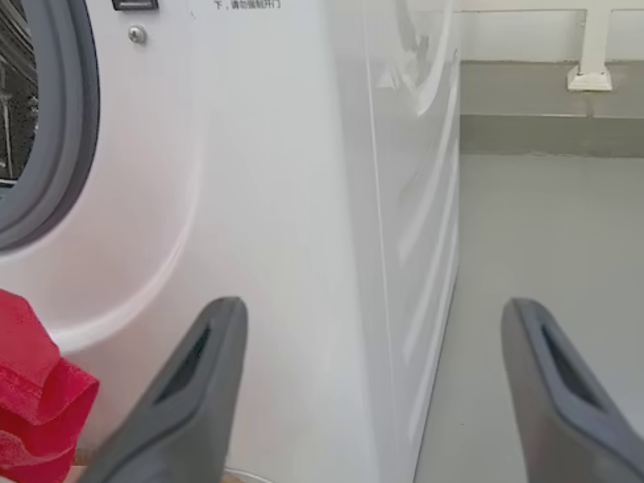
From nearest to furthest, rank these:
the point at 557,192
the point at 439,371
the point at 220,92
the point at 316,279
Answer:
the point at 220,92, the point at 316,279, the point at 439,371, the point at 557,192

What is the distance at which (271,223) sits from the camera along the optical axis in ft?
1.010

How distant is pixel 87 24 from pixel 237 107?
0.087 meters

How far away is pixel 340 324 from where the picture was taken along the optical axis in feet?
1.099

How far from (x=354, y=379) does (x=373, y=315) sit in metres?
0.038

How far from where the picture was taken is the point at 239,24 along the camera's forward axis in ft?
0.831

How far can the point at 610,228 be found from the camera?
0.809m

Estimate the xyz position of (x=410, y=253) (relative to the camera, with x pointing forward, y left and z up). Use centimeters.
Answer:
(42.6, -5.7, -0.7)

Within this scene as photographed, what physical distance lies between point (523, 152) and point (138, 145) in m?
0.772

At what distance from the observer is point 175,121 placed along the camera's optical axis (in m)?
0.311

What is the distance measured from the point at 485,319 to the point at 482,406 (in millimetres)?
118

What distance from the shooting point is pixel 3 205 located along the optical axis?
0.382 m

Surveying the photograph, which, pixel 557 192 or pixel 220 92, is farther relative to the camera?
pixel 557 192

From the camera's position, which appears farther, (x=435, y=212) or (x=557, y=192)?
(x=557, y=192)

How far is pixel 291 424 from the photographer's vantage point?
0.395 meters

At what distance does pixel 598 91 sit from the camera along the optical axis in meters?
0.985

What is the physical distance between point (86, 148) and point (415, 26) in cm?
20.2

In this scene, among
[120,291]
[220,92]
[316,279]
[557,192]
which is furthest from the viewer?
[557,192]

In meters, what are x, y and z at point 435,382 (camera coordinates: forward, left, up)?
(0.612, -0.106, -0.132)

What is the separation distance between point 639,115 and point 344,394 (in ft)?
2.516

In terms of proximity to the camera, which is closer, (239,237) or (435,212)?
(239,237)

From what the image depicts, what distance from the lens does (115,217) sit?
36.4cm

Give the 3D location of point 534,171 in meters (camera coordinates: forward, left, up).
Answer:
(0.941, -0.312, 0.104)
